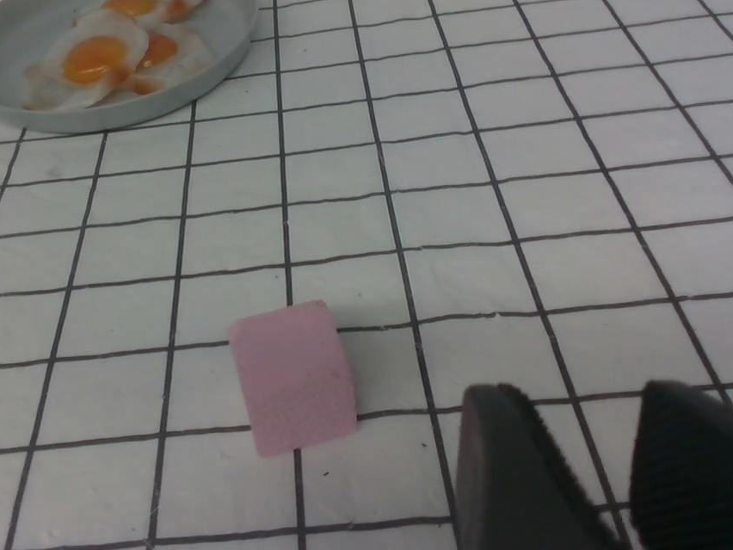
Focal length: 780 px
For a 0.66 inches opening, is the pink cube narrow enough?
no
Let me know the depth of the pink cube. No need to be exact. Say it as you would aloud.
ten inches
